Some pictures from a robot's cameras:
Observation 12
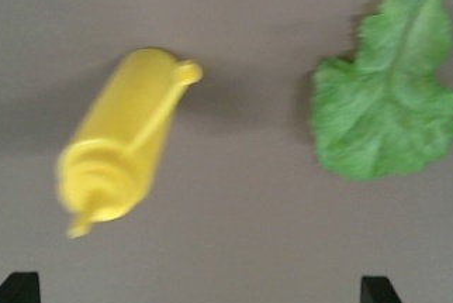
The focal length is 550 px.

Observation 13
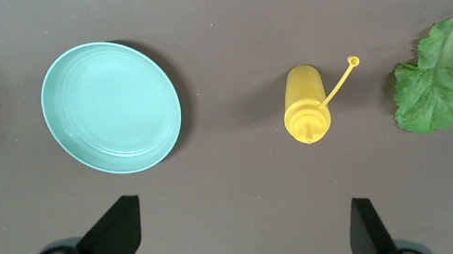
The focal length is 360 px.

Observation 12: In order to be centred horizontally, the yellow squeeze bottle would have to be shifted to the right.
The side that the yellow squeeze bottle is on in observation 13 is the right.
